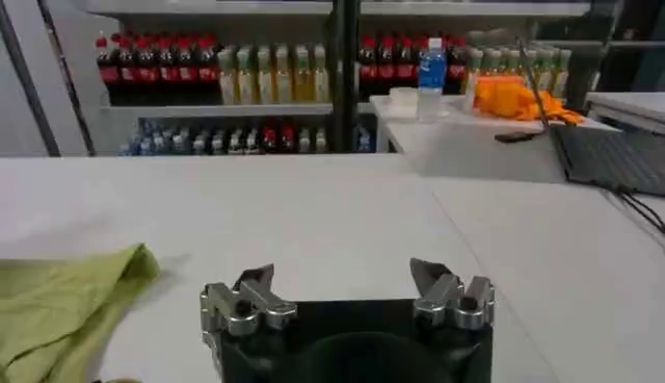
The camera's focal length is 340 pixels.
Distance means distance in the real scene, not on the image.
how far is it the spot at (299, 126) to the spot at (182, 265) Close to 1192 mm.
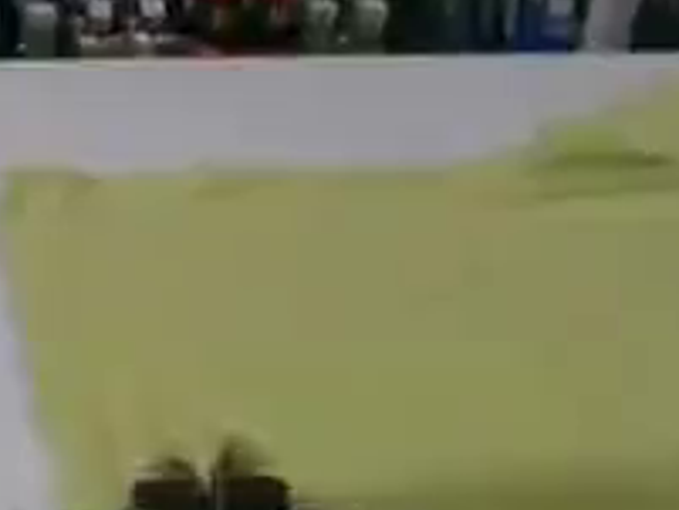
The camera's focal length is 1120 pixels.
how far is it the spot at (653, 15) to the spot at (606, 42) Close to 90 mm.
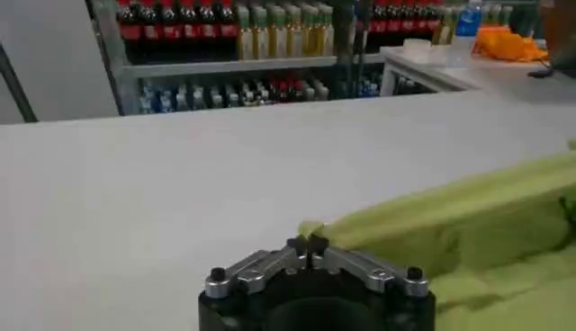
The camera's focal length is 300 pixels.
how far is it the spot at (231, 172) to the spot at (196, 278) Close to 171 mm.
